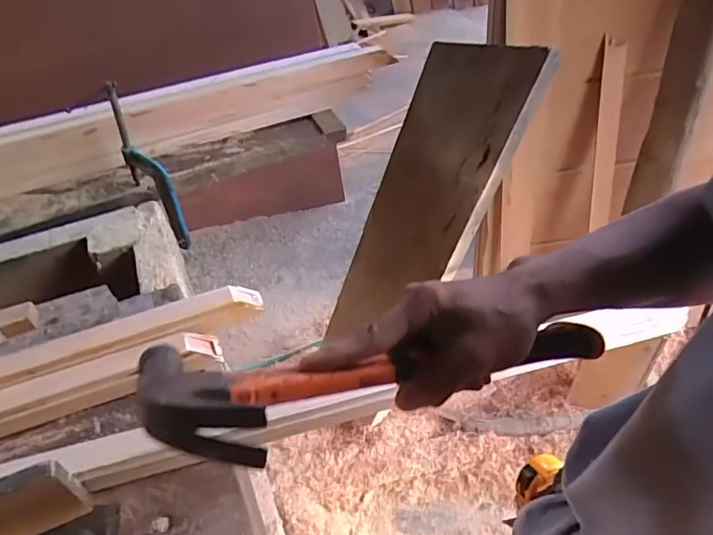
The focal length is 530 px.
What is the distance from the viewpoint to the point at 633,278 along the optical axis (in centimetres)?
38.2

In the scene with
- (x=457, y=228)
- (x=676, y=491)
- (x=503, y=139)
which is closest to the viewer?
(x=676, y=491)

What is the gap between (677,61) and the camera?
1.014 metres

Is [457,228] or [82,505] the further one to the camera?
[457,228]

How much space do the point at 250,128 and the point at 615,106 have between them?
0.787m

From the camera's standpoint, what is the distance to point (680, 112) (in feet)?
3.524

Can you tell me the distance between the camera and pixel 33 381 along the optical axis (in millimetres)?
641

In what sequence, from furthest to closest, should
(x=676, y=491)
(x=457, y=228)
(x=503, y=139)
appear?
(x=457, y=228) > (x=503, y=139) > (x=676, y=491)

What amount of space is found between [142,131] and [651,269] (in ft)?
3.317

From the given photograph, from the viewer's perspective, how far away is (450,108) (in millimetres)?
1046

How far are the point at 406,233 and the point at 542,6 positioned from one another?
512mm

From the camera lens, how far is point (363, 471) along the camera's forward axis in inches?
51.52

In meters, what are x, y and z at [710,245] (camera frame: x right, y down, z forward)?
(0.250, -0.015, 0.376)

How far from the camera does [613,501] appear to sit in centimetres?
38.5

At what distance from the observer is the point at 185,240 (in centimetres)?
110.2

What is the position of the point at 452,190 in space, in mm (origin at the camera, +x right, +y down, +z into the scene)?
(202, -163, 1128)

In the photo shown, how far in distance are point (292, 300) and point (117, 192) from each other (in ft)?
2.482

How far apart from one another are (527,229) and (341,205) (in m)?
0.937

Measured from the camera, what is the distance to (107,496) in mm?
569

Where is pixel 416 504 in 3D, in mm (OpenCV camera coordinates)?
(146, 579, 1302)

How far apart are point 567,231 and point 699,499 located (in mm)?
1104

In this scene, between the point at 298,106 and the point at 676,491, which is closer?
the point at 676,491

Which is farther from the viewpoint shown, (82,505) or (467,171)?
(467,171)
